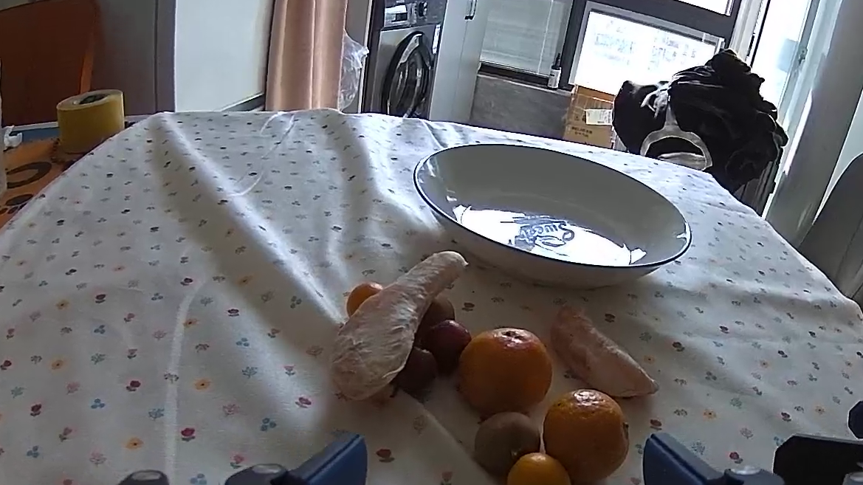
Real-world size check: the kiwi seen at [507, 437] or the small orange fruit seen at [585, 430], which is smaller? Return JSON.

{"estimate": "kiwi"}

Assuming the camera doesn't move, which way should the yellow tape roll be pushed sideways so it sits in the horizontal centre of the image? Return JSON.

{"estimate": "right"}

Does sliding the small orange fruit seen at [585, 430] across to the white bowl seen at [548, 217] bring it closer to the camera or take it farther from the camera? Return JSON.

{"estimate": "farther"}

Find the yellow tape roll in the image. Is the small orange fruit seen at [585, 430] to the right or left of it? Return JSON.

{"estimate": "right"}

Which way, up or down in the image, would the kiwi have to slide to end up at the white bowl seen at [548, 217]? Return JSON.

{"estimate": "up"}

